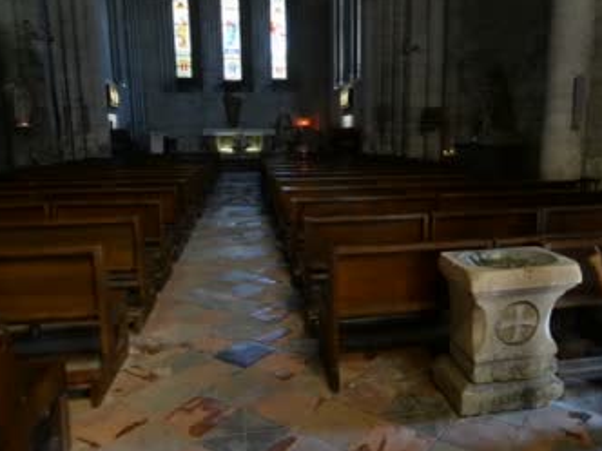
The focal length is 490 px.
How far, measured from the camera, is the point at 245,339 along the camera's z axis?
4095mm

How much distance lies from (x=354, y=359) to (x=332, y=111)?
843 inches

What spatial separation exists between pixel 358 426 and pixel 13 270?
2.32m

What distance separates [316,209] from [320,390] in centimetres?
229

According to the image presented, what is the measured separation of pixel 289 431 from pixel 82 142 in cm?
1428

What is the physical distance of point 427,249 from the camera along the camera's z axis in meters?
3.21

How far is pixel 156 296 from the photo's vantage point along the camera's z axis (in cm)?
514

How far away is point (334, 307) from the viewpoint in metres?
3.16

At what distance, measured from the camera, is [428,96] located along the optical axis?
13.5 m

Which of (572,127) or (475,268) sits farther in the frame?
(572,127)

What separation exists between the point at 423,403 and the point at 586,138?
6.35 m

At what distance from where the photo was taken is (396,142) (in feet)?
48.4

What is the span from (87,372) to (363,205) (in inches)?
123

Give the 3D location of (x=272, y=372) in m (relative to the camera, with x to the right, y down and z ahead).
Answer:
(-0.18, 1.03, 3.51)

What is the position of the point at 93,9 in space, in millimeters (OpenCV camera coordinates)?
(-6062, -6403, 15075)

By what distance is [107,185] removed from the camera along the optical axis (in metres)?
7.05

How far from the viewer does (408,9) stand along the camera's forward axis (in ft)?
44.8

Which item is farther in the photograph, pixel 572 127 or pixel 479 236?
pixel 572 127

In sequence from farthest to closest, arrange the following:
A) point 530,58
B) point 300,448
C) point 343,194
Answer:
point 530,58 → point 343,194 → point 300,448

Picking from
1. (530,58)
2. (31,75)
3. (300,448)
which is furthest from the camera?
(31,75)

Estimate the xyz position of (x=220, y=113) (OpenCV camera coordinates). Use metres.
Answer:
(-3.87, -5.58, 24.69)

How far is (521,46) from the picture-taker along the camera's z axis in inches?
415

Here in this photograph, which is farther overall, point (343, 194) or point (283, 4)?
point (283, 4)
